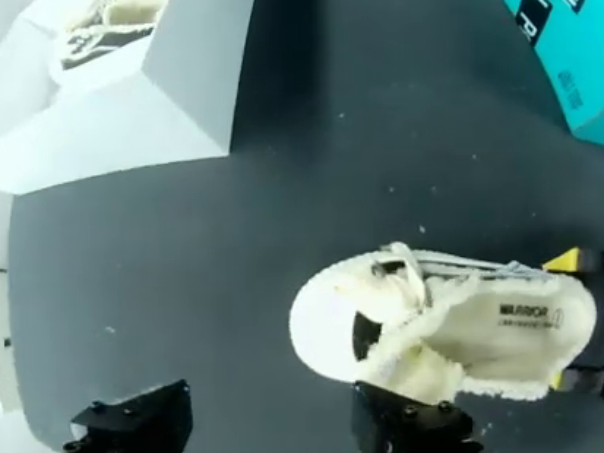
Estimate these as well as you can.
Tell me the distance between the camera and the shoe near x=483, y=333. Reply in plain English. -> The shoe near x=483, y=333 has a depth from the camera of 20.4 cm.
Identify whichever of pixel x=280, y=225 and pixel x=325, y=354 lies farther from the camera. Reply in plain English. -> Given pixel x=280, y=225 and pixel x=325, y=354, the farther one from the lens is pixel x=280, y=225.
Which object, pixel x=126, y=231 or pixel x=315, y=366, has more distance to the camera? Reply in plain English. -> Of pixel x=126, y=231 and pixel x=315, y=366, the one with the larger depth is pixel x=126, y=231.
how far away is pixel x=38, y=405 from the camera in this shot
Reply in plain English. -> From the lens, pixel x=38, y=405 is about 27.9 cm away.
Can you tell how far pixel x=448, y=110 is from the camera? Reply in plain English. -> The range from the camera to pixel x=448, y=110 is 25.9 cm.
